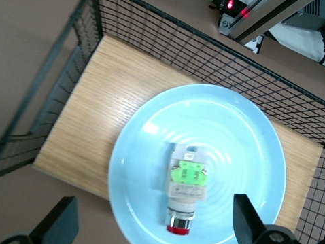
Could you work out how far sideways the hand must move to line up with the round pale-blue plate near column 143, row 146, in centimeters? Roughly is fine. 2 left
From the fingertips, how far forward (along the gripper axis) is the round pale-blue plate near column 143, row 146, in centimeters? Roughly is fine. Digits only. 11
